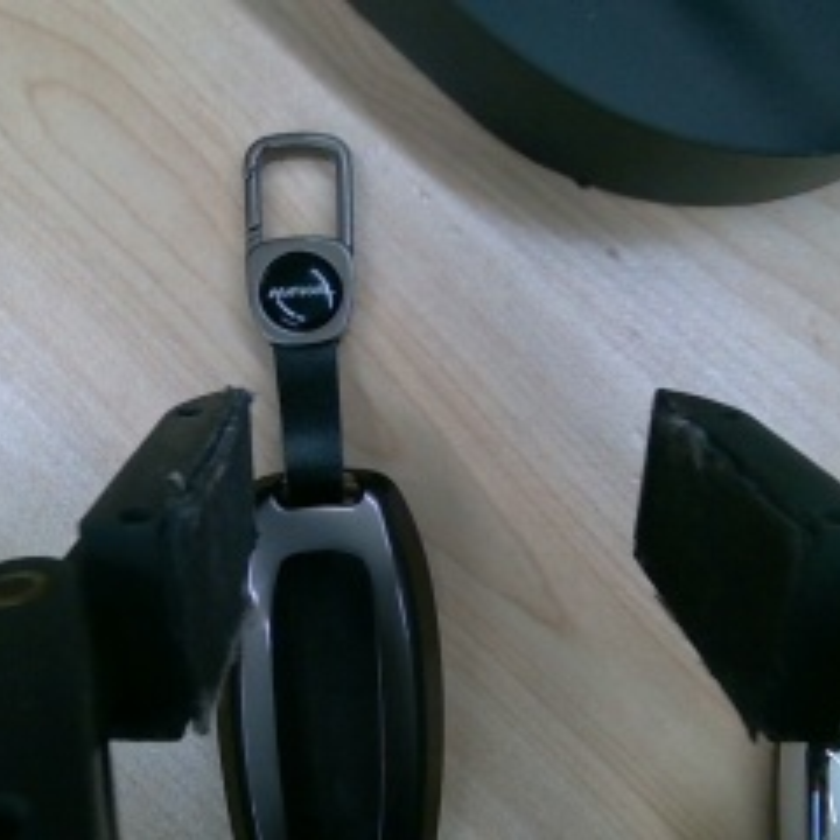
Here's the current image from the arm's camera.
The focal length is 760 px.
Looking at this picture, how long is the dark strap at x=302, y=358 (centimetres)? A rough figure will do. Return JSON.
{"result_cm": 3}
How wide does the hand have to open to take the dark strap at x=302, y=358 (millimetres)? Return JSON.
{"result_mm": 10}
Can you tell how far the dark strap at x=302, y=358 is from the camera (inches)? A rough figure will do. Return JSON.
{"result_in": 6}
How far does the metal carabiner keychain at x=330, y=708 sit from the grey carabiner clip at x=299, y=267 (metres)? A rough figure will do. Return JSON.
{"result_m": 0.08}
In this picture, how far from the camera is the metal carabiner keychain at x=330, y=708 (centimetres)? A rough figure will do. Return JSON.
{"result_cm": 13}
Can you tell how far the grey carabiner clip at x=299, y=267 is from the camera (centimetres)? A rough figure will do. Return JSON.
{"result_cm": 14}
